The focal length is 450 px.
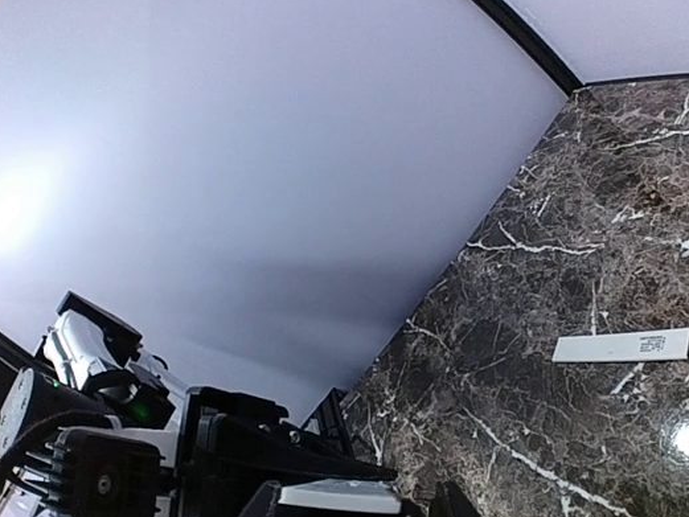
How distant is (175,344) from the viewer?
29.04 inches

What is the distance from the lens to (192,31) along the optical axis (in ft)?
2.07

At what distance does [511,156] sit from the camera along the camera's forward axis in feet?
2.49

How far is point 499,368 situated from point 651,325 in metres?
0.19

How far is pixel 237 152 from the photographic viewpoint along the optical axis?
0.69m

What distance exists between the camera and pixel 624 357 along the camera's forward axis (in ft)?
1.12

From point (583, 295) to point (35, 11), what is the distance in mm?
913

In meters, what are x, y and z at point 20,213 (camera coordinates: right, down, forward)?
(-0.556, -0.081, 0.640)

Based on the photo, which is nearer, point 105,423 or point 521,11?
point 105,423

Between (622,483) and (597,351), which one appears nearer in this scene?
(622,483)

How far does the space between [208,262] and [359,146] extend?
30.7 centimetres

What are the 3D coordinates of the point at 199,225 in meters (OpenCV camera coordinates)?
(-0.233, -0.054, 0.701)

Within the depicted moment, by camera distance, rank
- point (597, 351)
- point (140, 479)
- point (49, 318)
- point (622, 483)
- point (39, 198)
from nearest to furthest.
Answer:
point (140, 479), point (622, 483), point (597, 351), point (39, 198), point (49, 318)

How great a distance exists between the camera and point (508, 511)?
350 mm

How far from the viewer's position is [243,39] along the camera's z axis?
0.65m

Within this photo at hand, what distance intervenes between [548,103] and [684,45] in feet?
1.05

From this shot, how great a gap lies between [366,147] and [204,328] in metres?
0.41

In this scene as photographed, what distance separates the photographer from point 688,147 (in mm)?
398

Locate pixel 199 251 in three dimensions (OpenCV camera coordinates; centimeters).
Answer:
(-23.6, -1.1, 71.0)

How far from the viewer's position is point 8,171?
0.62 m

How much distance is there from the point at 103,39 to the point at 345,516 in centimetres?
77.1

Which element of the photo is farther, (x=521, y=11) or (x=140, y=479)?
(x=521, y=11)

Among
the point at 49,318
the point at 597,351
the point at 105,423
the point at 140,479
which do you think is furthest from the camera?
the point at 49,318
